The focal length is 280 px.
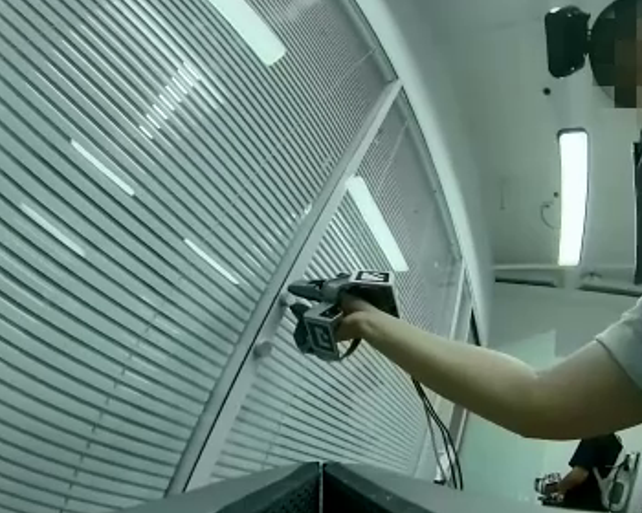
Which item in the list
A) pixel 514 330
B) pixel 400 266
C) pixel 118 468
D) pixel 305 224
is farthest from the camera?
pixel 514 330

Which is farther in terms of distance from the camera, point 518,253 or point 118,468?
point 518,253

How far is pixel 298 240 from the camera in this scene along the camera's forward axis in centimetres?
62.1

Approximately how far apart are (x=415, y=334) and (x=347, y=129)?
27.84 inches

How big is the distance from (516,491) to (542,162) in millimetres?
2763

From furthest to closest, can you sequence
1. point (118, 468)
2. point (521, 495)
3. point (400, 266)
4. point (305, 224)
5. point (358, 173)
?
point (521, 495)
point (400, 266)
point (358, 173)
point (305, 224)
point (118, 468)

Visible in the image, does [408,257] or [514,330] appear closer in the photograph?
[408,257]

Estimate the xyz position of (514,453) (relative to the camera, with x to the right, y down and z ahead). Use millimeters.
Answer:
(1738, 1608, 1705)

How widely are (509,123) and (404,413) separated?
2217 millimetres

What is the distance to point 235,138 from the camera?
0.534 m

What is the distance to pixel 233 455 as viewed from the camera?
0.406 m

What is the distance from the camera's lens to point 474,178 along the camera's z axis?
2214 mm

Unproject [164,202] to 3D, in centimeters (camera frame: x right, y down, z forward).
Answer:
(-24.2, -9.4, 41.3)

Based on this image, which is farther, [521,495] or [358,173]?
[521,495]

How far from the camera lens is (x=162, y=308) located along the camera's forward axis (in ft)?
1.258

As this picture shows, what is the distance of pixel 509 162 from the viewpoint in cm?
211.0

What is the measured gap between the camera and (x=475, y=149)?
2182mm

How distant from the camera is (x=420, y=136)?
4.063ft

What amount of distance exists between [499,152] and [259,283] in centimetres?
240.8

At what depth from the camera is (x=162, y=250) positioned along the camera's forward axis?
1.310 ft

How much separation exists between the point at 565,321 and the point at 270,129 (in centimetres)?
346.5

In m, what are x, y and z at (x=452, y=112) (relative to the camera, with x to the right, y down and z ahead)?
(0.890, -1.042, 1.838)

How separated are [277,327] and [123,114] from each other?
0.450 meters
